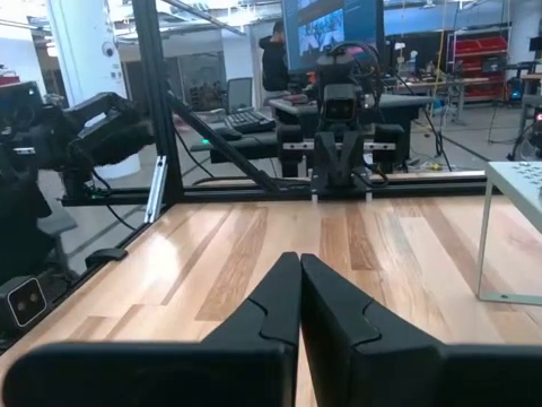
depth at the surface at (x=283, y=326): 6.4cm
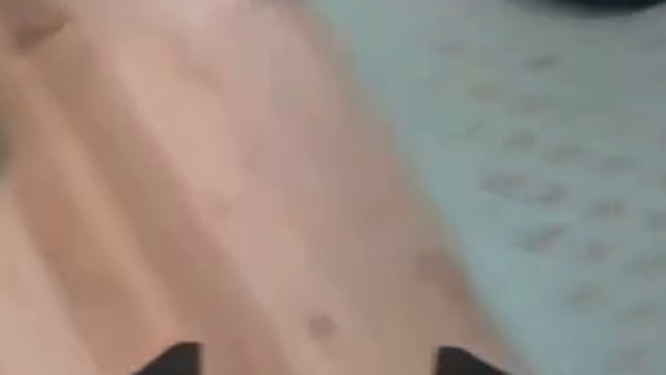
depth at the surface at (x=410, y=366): 31.8cm
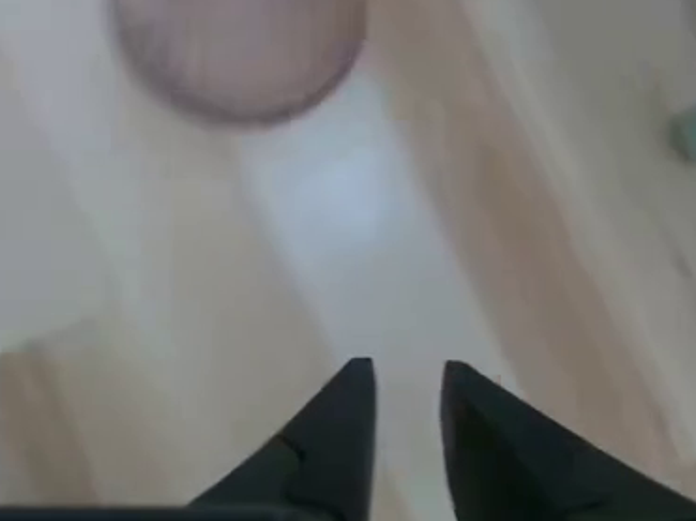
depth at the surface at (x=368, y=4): 17.8cm
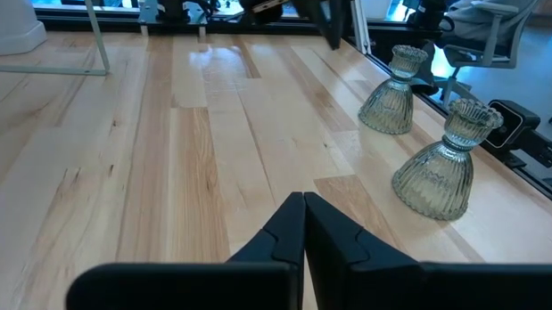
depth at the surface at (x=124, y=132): 31.2cm
